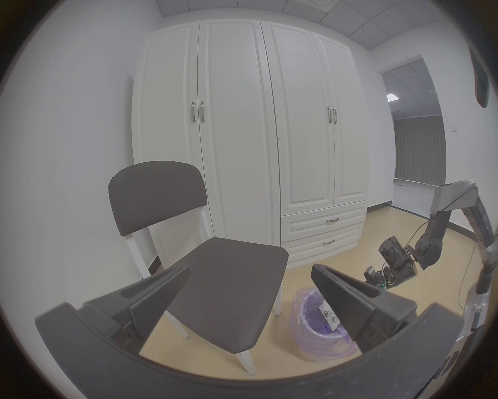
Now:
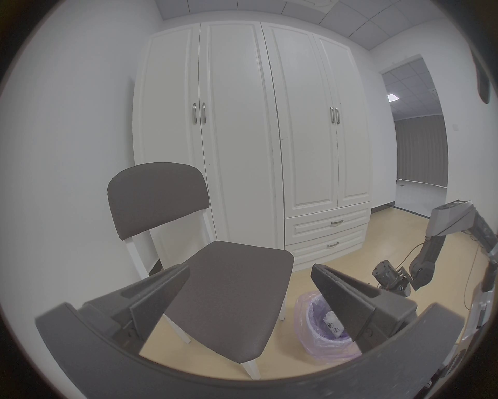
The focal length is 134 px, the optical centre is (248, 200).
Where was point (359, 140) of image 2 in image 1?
[356, 140]
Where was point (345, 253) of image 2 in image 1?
[341, 251]
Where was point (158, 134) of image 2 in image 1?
[157, 132]
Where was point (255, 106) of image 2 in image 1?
[253, 105]
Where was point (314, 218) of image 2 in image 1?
[310, 216]
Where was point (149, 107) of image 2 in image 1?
[147, 106]
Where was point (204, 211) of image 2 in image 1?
[202, 208]
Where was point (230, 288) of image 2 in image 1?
[226, 283]
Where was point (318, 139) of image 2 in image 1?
[315, 138]
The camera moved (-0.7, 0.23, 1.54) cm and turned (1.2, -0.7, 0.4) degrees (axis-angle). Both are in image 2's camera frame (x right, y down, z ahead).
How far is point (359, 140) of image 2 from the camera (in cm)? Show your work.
In image 1: (356, 140)
Lens distortion: too large to triangulate
Depth by eye ~ 72.8 cm
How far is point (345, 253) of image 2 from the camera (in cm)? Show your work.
In image 1: (341, 251)
Lens distortion: too large to triangulate
Depth by eye ~ 92.8 cm
